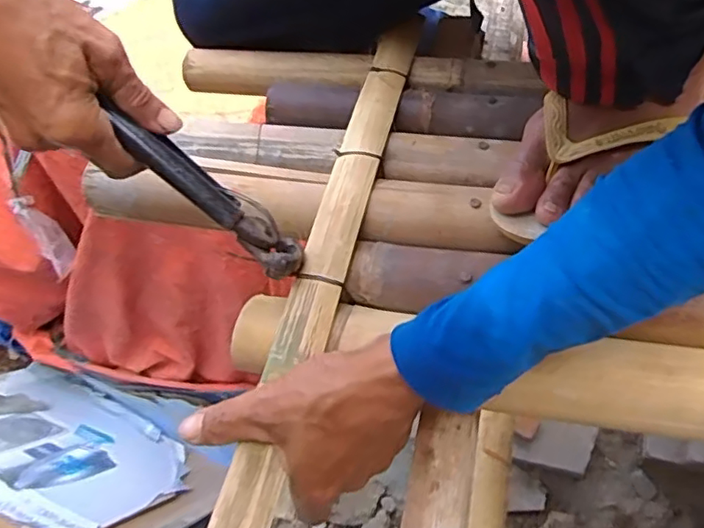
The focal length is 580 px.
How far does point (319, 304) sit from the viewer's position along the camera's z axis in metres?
0.40

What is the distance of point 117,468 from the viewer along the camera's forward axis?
6.471 feet

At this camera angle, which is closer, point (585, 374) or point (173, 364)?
point (585, 374)

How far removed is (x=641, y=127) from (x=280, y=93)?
0.30 meters

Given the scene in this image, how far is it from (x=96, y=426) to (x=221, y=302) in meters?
0.93

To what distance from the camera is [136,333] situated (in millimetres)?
1776

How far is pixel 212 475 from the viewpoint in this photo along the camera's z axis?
1.96 metres

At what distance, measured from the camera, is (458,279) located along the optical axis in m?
0.40

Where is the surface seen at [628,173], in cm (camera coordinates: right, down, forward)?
(13.9, -4.5, 27.1)

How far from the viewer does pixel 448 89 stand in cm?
50.2

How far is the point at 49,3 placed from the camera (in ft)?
1.09

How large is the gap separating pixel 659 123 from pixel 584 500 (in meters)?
1.81

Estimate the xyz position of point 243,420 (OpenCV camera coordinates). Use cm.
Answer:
(-5.6, 8.5, 35.9)

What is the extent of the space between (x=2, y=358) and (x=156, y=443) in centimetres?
95.6

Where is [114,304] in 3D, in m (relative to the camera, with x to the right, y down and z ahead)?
(-0.583, 0.088, 1.649)

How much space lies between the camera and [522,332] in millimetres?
286

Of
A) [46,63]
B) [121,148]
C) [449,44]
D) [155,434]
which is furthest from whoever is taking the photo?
[155,434]

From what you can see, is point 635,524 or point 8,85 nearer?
point 8,85

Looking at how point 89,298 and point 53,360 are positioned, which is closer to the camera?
point 89,298

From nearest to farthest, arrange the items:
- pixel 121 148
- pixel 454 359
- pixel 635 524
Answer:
pixel 454 359 < pixel 121 148 < pixel 635 524

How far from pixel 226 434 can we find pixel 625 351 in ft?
0.78

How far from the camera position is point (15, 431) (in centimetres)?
211.5

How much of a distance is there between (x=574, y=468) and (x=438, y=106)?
1.66 meters
